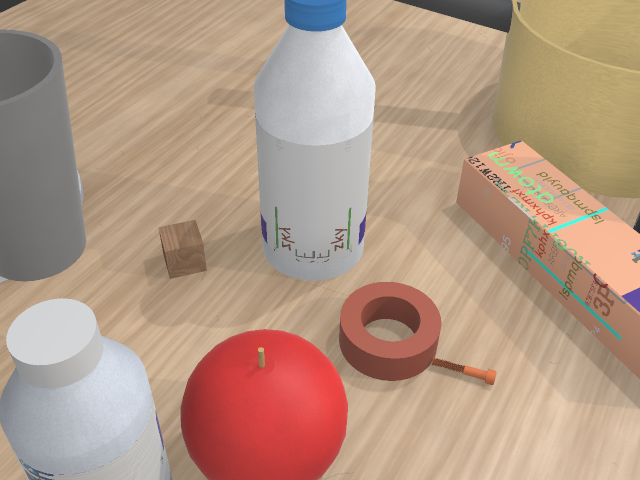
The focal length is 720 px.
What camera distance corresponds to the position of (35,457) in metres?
0.258

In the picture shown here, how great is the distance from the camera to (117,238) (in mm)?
461

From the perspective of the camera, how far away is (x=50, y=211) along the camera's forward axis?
1.039 ft

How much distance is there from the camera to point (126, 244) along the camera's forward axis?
1.499ft

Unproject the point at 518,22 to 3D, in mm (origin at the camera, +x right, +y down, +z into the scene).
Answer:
(133, -146, 487)

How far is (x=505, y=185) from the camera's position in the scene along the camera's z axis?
0.445 meters

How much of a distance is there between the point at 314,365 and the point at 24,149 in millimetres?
148

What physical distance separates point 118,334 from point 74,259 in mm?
71

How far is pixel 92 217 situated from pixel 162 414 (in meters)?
0.166

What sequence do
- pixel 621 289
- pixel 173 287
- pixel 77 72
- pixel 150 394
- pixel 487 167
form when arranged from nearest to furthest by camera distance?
pixel 150 394 → pixel 621 289 → pixel 173 287 → pixel 487 167 → pixel 77 72

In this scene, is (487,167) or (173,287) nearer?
(173,287)

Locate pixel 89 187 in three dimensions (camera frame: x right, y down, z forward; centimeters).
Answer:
(-15.9, -3.6, 49.8)

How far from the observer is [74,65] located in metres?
0.620

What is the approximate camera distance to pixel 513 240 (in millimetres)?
446

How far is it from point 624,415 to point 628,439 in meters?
0.014

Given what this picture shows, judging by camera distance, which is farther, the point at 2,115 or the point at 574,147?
the point at 574,147

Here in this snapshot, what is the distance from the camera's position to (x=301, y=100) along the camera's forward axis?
1.169 feet

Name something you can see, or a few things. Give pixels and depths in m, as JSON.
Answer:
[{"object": "bottle", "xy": [78, 400], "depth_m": 0.253}]
